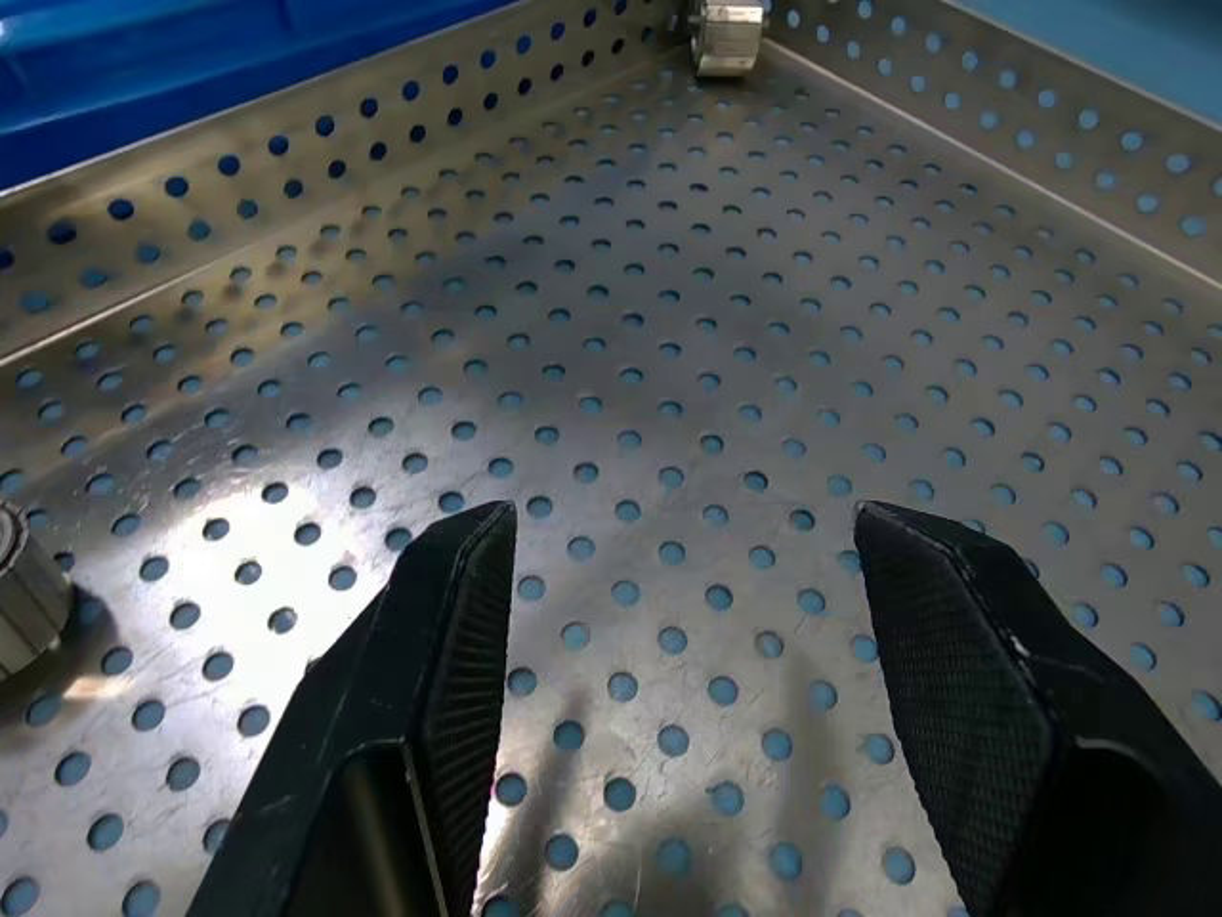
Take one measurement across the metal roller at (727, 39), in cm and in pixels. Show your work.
Real size ≈ 2.6 cm
Endpoints: (692, 39), (760, 39)
Size in pixels = 760 - 692 = 68 px
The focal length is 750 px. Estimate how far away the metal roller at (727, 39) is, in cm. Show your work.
Depth = focal length × real size / size in pixels = 750 × 2.6 / 68 = 28.7 cm
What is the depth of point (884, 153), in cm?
27.2
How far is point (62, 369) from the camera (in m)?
0.20
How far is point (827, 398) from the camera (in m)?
0.21
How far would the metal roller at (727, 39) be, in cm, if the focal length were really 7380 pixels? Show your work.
Depth = focal length × real size / size in pixels = 7380 × 2.6 / 68 = 282.2 cm
